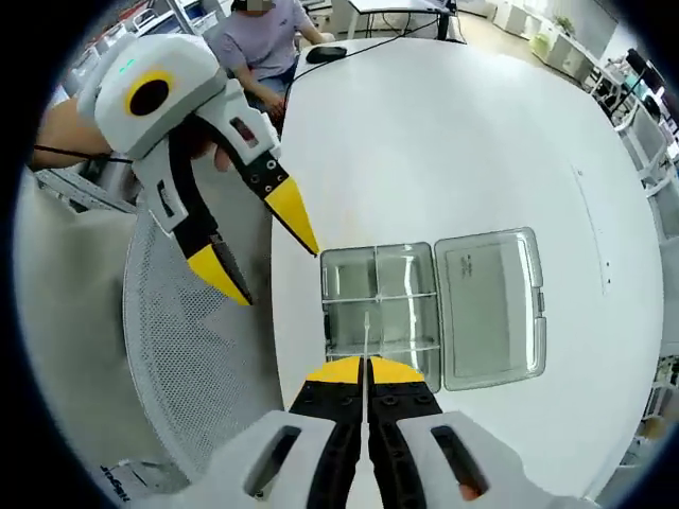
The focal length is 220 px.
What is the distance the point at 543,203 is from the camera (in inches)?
10.45

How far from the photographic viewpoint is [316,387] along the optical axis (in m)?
0.075

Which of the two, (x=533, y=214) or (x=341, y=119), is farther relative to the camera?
(x=341, y=119)

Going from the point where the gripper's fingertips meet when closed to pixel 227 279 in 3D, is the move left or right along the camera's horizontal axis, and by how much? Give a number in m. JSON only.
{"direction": "left", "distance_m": 0.088}

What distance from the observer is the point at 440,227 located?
0.273 meters

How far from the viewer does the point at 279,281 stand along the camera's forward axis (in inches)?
10.96

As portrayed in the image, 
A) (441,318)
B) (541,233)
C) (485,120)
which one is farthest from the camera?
(485,120)

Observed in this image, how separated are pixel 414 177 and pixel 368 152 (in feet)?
0.258

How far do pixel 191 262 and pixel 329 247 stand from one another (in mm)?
186

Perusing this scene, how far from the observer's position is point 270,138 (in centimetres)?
11.1

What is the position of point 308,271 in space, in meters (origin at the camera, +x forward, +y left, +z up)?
(0.278, 0.061, -0.018)

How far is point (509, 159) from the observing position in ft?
0.938

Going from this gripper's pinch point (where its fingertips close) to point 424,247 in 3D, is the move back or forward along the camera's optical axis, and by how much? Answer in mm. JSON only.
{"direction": "forward", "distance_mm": 98}

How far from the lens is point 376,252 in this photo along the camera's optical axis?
247mm

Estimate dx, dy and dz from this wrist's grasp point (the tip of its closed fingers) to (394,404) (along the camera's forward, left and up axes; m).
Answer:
(-0.064, -0.002, 0.005)

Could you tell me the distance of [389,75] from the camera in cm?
34.7

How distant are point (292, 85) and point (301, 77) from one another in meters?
0.032

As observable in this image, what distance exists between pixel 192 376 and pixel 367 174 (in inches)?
13.88

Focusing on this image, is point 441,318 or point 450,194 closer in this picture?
point 441,318

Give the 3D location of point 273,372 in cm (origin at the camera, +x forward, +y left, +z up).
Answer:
(27.4, 11.9, -16.4)

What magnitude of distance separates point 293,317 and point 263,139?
0.216m

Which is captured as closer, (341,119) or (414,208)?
(414,208)

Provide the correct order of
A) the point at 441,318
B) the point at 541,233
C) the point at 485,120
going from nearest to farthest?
the point at 441,318, the point at 541,233, the point at 485,120

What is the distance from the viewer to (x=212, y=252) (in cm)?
11.1

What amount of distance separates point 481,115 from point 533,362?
41.1cm

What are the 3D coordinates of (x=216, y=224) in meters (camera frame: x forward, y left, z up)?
(0.127, 0.093, 0.023)

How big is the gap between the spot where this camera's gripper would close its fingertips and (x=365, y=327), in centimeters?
13.1
